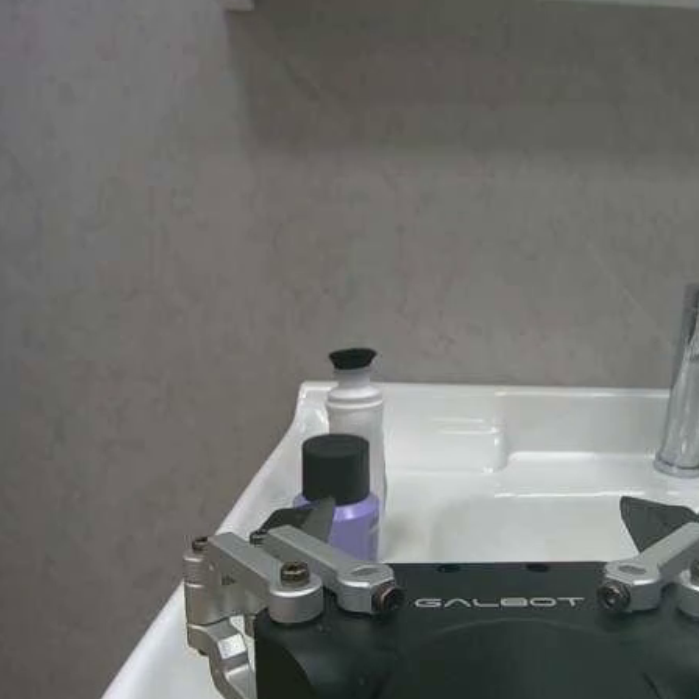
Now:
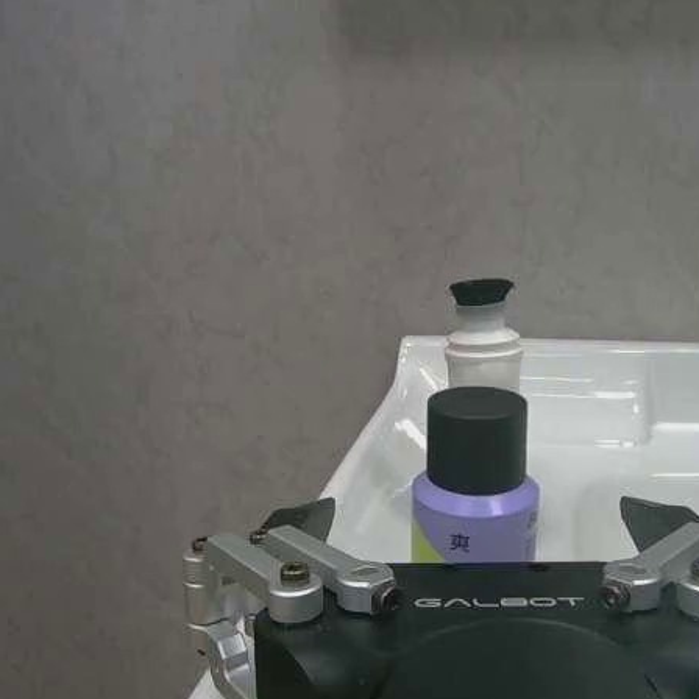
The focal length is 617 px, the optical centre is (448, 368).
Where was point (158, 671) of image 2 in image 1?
[65, 697]
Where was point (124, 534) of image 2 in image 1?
[35, 564]
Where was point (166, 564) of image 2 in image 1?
[77, 591]
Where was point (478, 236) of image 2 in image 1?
[366, 298]
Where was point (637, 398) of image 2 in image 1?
[497, 432]
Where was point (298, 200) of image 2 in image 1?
[211, 264]
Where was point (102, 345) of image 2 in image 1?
[21, 388]
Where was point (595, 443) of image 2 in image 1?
[460, 471]
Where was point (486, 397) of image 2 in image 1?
[340, 441]
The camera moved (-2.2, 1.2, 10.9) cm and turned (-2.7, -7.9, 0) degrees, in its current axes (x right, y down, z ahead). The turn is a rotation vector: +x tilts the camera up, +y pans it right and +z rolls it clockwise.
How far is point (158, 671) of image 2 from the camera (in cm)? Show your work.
In image 1: (65, 697)
Lens distortion: small
Corrected for the turn = (65, 697) rotated by (2.7, 7.9, 0) degrees = (181, 639)
Shift in y = 639 - 671 = -32 px
Pixels from centre = 639 - 368 = 271 px
Depth = (focal length * move down - pixels from centre * move ahead) / shift = (617 * 1.2 - 271 * 10.9) / (-32) = (740.4 - 2953.9) / (-32) = -2213.5 / (-32) = 69.2 cm
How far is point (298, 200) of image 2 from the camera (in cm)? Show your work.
In image 1: (211, 264)
Lens distortion: small
Corrected for the turn = (211, 264) rotated by (2.7, 7.9, 0) degrees = (303, 239)
Shift in y = 239 - 200 = 39 px
Pixels from centre = 239 - 368 = -129 px
Depth = (focal length * move down - pixels from centre * move ahead) / shift = (617 * 1.2 - (-129) * 10.9) / 39 = (740.4 - (-1406.1)) / 39 = 2146.5 / 39 = 55.0 cm
